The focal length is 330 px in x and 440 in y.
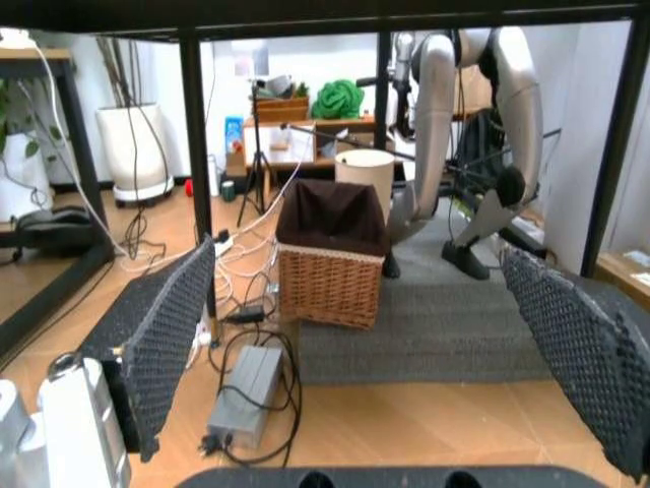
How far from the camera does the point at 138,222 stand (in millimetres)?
2052

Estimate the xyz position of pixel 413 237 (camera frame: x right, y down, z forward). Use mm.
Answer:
(398, -8, 1456)

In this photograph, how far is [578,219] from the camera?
1413mm

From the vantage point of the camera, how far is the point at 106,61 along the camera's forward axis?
6.900 ft

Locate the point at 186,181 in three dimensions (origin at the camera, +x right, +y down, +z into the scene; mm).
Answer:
(-999, -317, 2385)

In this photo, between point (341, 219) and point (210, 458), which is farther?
point (341, 219)

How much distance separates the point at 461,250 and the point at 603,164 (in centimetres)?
45.6

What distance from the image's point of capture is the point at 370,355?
0.954m

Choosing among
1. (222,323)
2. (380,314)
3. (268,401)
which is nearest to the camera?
(268,401)

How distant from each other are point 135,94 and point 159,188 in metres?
0.527

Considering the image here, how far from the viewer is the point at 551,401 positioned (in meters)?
0.910

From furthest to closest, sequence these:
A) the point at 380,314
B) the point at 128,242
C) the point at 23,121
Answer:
1. the point at 23,121
2. the point at 128,242
3. the point at 380,314

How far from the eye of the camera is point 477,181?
192.4 centimetres

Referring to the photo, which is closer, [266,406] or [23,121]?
[266,406]

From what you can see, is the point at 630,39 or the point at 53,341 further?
the point at 53,341

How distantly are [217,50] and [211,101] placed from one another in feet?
0.889

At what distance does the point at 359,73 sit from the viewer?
2459 mm

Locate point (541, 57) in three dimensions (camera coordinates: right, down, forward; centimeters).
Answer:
(117.6, -73.3, 177.1)

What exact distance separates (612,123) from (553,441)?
674 millimetres

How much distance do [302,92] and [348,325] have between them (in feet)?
5.144

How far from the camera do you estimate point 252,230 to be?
6.194ft

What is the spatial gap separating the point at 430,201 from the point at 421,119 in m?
0.187

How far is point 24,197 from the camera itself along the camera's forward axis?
2.119 m
